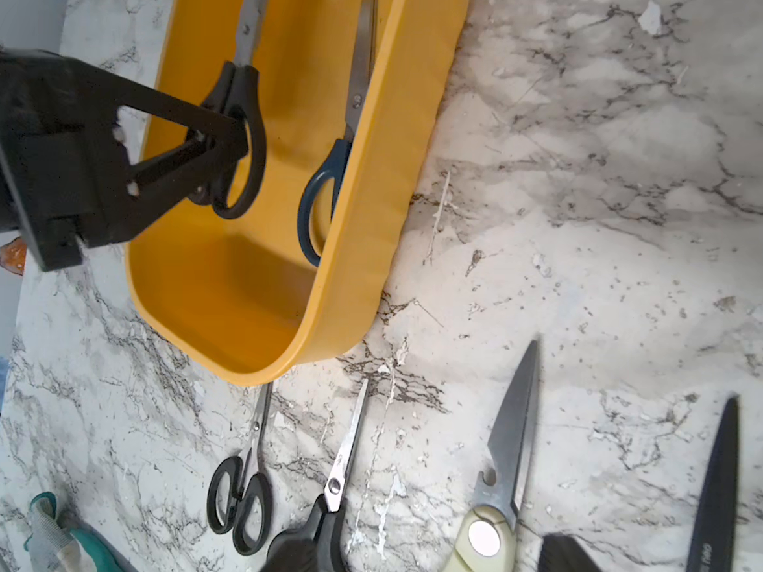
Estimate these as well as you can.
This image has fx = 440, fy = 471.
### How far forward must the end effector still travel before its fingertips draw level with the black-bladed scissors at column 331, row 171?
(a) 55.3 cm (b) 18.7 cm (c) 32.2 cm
(b)

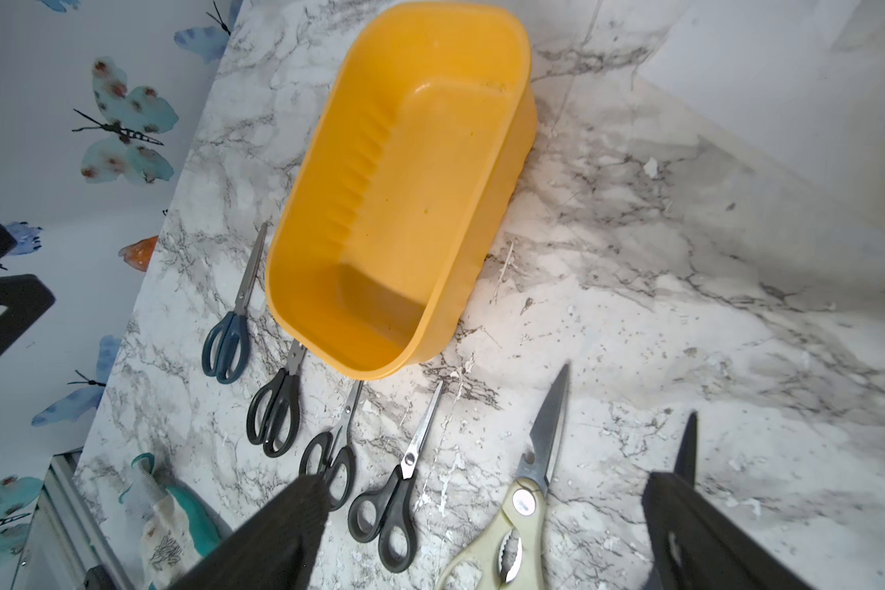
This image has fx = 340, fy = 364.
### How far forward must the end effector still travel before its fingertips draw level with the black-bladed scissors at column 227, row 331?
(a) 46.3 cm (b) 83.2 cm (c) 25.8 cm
(c)

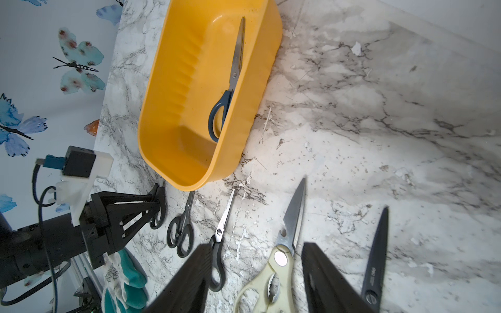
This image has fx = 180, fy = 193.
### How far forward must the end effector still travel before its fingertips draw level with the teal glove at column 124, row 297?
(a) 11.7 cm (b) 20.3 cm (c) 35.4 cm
(a)

